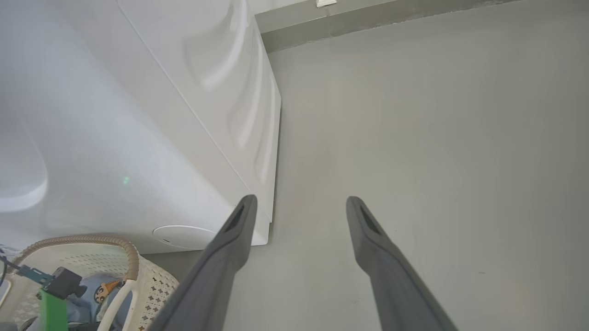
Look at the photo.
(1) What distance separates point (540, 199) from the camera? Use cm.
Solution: 31.2
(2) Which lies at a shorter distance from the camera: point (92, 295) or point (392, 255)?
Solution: point (392, 255)
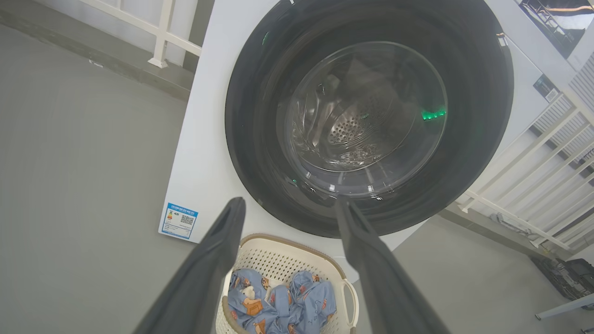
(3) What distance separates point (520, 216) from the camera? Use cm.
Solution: 150.0
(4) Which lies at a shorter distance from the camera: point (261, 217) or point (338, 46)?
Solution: point (338, 46)
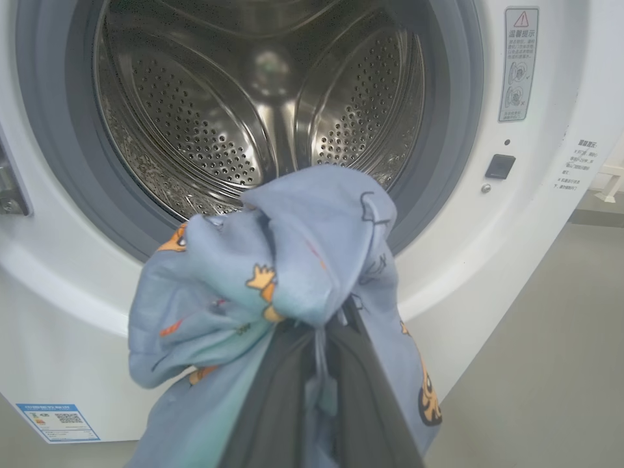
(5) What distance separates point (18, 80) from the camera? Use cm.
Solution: 18.0
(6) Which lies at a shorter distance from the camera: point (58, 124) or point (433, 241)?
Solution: point (58, 124)
